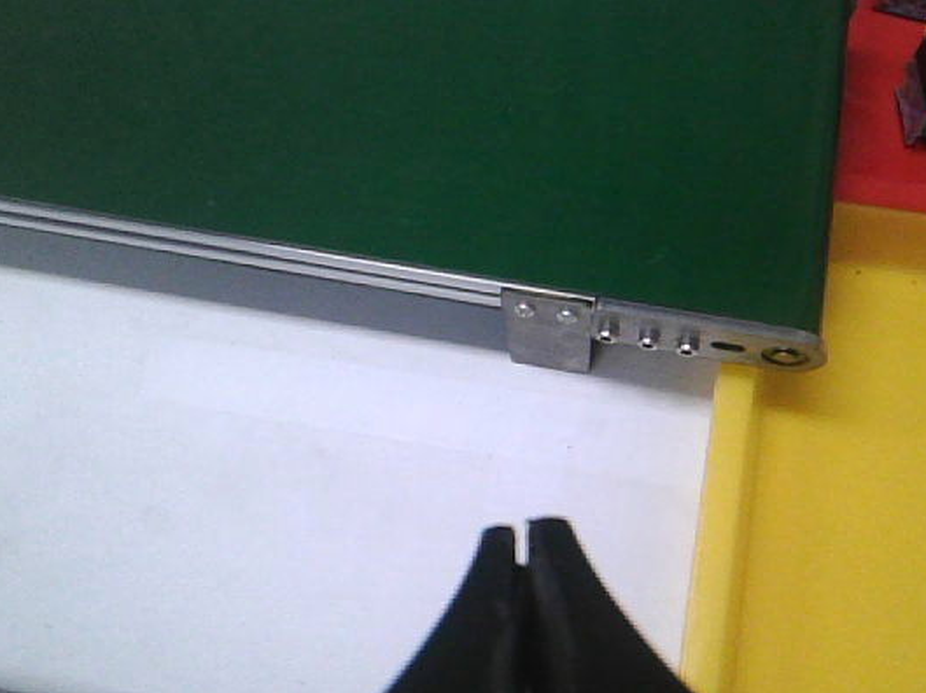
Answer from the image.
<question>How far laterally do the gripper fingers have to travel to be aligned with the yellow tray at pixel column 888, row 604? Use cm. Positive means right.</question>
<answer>+13.2</answer>
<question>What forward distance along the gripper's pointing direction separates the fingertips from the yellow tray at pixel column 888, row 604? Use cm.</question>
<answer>16.4</answer>
